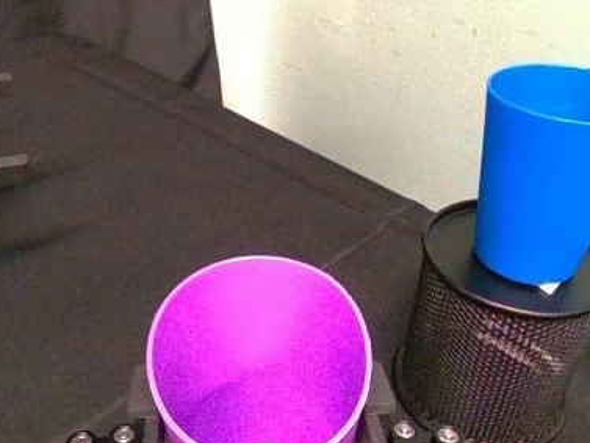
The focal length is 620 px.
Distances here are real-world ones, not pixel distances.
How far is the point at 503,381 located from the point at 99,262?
0.271 m

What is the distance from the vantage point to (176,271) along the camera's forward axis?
1.398ft

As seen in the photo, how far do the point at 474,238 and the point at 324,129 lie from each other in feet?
2.211

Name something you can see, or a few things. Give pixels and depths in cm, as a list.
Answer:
- cup (257, 379): 18.3 cm

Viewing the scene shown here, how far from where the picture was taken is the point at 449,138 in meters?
0.798

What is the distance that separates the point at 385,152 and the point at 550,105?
59.8 cm

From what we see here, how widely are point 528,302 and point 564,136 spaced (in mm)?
76

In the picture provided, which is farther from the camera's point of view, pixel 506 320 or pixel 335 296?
pixel 506 320

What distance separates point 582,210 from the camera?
10.15 inches

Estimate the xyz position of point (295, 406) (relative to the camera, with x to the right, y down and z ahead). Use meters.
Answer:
(0.000, 0.054, 0.187)

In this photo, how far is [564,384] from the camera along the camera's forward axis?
312mm

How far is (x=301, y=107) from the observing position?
3.220 ft

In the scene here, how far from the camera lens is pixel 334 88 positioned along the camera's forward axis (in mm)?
910

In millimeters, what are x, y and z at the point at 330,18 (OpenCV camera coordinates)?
(49, -283, 857)

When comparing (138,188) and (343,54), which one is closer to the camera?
(138,188)

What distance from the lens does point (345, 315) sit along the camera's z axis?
0.527 feet

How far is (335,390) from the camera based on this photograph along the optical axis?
0.174 m
